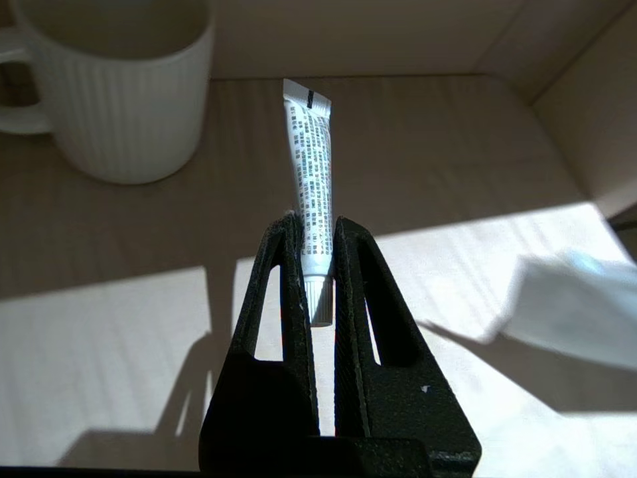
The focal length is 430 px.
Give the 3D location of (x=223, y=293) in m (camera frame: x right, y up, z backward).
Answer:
(-0.055, -0.031, -0.243)

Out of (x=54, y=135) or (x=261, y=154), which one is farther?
(x=261, y=154)

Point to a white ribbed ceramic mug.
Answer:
(119,85)

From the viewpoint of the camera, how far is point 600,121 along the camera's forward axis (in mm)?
361

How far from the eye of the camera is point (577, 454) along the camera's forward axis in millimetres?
269

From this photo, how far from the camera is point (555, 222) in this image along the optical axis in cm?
35.6

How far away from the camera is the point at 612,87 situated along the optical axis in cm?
34.9

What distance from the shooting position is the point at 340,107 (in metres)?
0.337

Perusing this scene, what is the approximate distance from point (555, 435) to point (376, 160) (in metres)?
0.210

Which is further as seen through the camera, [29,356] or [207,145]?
[207,145]

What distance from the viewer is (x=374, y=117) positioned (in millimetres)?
345

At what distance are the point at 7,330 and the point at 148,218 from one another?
3.66 inches

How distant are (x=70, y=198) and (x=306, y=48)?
0.660ft

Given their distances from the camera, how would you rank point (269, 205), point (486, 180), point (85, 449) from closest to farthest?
point (85, 449) < point (269, 205) < point (486, 180)

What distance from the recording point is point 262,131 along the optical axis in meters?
0.305

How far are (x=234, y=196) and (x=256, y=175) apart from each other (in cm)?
2.3

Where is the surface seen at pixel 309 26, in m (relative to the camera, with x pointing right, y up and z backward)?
(-0.007, 0.155, -0.315)

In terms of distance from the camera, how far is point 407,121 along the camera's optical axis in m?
0.356

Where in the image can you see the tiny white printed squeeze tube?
[311, 172]
